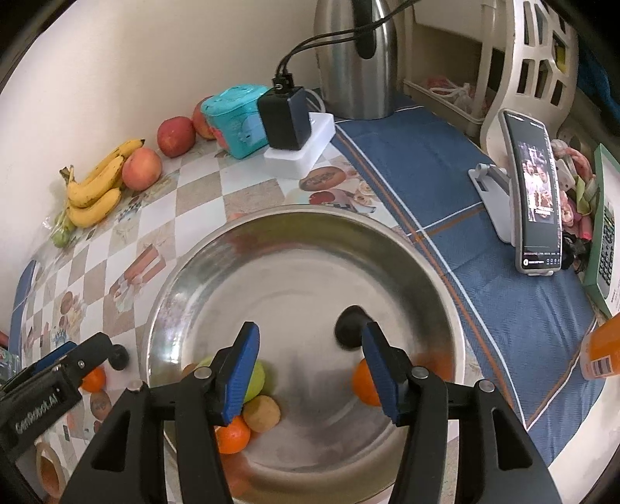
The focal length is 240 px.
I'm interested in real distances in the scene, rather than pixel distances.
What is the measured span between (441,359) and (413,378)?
0.081 m

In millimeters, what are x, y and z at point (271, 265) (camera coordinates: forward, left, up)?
(203, 32, 1)

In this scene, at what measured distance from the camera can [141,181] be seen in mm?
284

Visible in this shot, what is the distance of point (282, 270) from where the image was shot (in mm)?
200

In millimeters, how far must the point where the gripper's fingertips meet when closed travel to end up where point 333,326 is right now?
49

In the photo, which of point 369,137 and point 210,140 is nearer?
point 369,137

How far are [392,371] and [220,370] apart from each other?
0.062 meters

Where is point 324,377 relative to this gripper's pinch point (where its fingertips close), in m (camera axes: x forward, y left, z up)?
(0.028, -0.010, -0.043)

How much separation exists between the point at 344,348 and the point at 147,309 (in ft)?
0.646

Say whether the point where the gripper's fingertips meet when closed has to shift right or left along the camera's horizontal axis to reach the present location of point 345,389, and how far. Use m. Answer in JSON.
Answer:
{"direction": "right", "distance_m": 0.025}

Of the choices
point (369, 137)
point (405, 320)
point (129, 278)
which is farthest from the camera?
point (369, 137)

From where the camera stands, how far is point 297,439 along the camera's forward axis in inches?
5.38

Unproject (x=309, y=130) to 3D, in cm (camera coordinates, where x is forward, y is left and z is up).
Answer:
(23.7, -0.1, 15.3)

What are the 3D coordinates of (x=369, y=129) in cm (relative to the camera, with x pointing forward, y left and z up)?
(29.1, -8.7, 19.6)

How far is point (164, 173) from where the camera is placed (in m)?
0.319

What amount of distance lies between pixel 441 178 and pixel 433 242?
0.097 metres

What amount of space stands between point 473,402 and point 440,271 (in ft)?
0.464

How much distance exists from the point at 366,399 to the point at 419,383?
0.074m

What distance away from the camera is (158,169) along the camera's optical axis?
0.987ft

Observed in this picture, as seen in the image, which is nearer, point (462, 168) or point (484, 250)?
point (484, 250)

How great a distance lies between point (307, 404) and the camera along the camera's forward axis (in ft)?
0.490

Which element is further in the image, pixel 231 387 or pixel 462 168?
pixel 462 168

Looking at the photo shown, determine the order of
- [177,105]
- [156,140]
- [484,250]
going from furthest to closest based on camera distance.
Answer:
[156,140]
[177,105]
[484,250]

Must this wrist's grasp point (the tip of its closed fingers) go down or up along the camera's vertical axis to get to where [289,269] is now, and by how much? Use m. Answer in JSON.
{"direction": "up", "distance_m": 0.034}

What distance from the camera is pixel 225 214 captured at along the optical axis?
24.3 centimetres

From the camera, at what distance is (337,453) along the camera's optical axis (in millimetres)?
127

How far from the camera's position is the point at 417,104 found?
1.071ft
